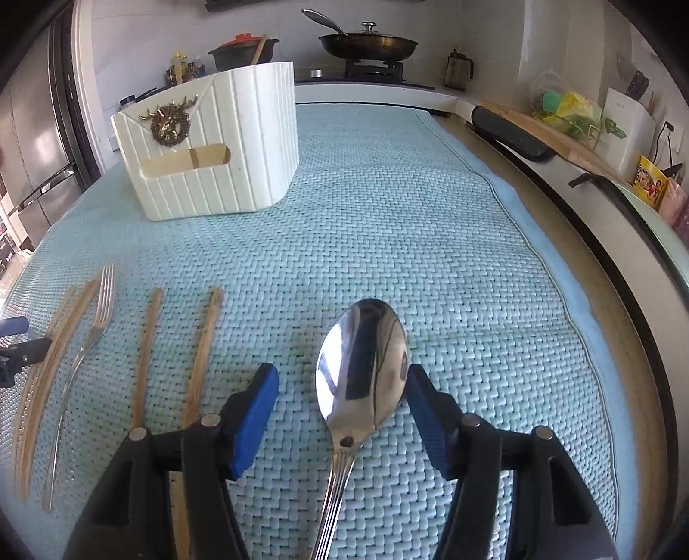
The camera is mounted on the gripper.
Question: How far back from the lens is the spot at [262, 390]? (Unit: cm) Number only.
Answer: 9.1

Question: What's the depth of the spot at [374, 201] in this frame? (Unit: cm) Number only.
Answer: 22.4

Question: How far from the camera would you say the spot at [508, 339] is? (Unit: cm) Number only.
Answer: 13.5

